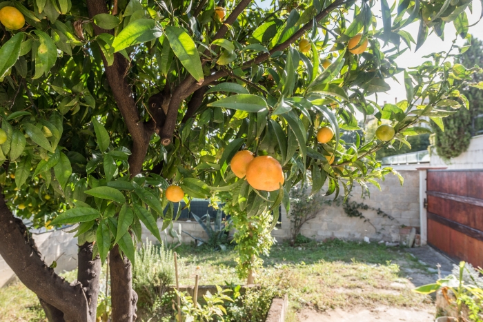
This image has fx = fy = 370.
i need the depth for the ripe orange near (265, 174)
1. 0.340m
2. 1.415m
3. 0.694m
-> 3
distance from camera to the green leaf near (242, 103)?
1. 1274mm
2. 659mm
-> 2
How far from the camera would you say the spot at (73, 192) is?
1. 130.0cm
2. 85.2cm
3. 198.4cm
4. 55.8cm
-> 2
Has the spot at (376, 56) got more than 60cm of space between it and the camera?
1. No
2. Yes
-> 2
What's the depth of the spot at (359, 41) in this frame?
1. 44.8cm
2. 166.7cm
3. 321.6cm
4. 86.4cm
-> 4
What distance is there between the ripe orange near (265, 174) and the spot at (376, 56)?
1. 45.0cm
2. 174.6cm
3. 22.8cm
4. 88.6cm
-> 1
